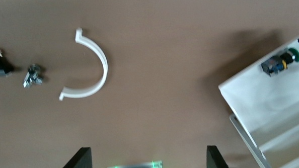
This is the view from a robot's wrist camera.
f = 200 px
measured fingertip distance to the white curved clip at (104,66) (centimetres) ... 35.2
